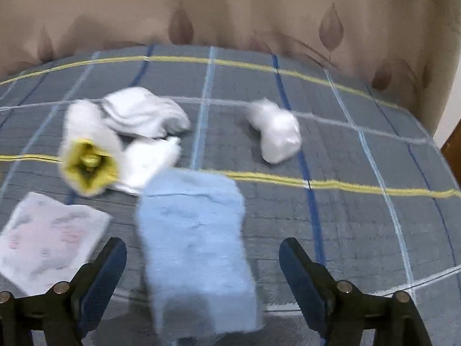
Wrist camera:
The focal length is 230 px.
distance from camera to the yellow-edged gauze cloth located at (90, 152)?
6 in.
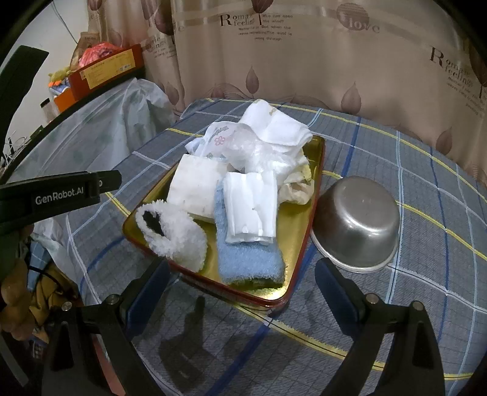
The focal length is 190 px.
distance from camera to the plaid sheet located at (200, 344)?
5 in.
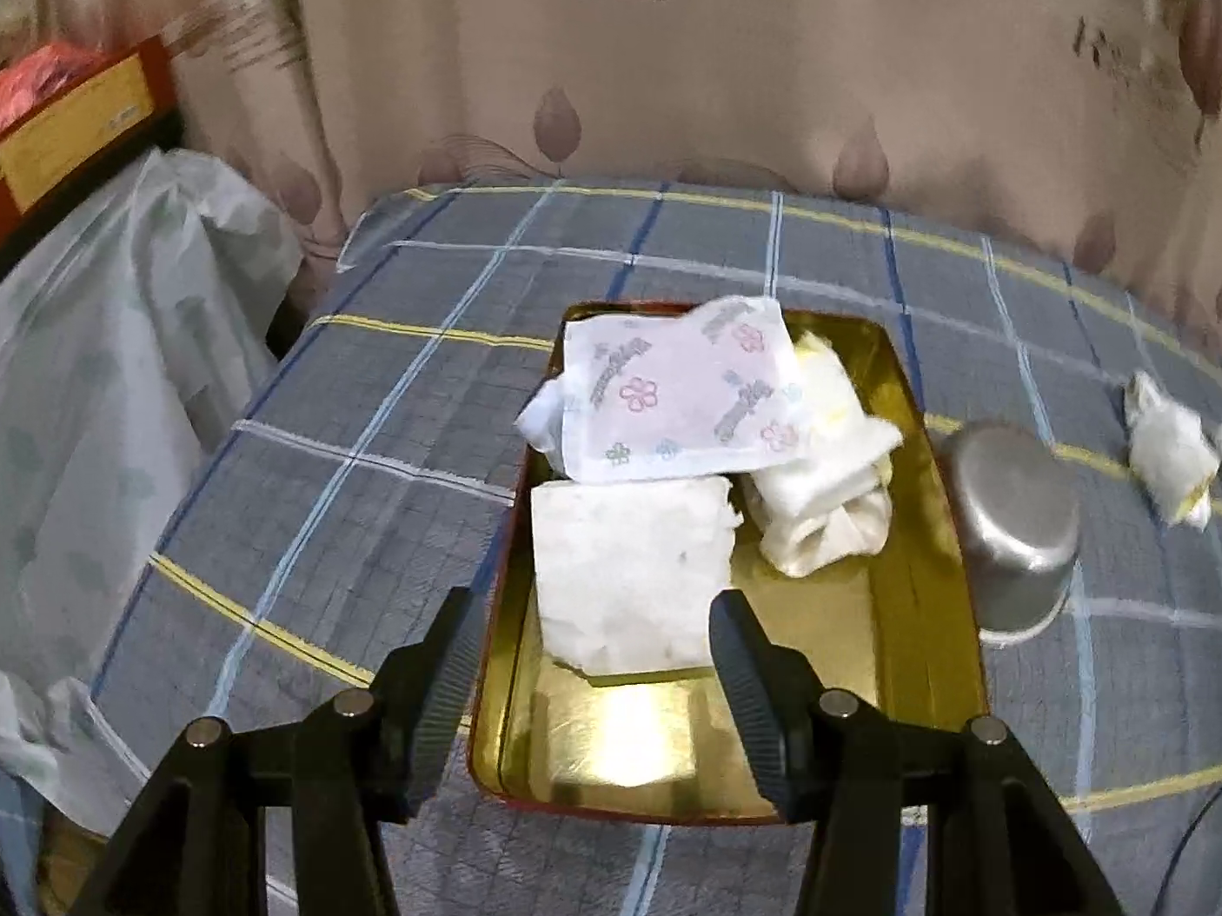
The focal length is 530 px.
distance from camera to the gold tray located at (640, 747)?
7 in.
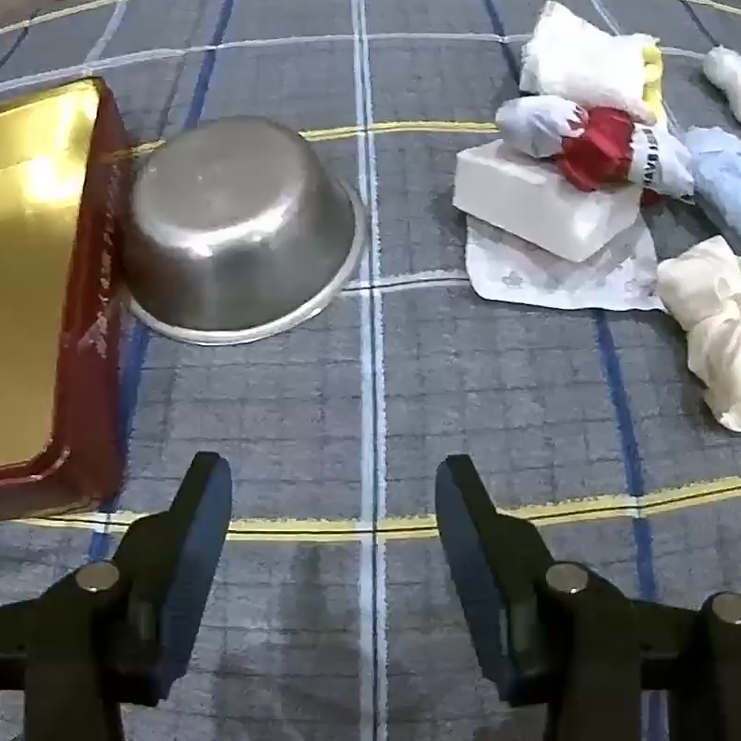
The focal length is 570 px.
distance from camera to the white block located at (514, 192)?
9 in.
